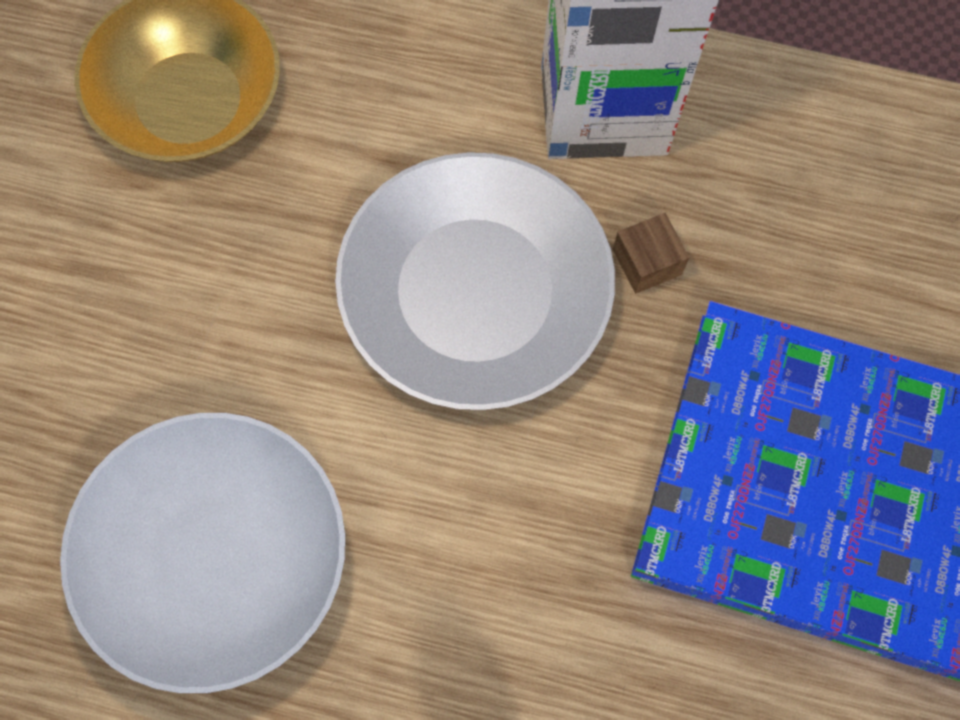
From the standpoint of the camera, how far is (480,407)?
71.7 centimetres

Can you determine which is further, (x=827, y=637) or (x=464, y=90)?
(x=464, y=90)

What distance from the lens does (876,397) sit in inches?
28.47

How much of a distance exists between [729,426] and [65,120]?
0.460 metres

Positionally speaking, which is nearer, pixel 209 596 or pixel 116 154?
pixel 209 596

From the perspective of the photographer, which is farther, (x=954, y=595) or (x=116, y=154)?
(x=116, y=154)

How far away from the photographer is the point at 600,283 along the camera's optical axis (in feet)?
2.454

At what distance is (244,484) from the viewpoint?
717mm

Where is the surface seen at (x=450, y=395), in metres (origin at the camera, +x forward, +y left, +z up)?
(0.722, 0.017, -0.021)

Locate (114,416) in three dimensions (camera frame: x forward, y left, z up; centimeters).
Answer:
(73.6, 21.6, -3.3)

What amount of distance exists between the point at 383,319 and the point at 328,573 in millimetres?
158

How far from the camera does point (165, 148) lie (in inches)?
30.91

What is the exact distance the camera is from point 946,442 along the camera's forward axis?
0.715 meters

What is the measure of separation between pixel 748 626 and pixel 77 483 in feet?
1.288

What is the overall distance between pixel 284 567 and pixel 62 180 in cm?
28.9

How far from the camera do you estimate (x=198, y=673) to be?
2.187 ft

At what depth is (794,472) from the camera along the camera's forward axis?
27.84 inches

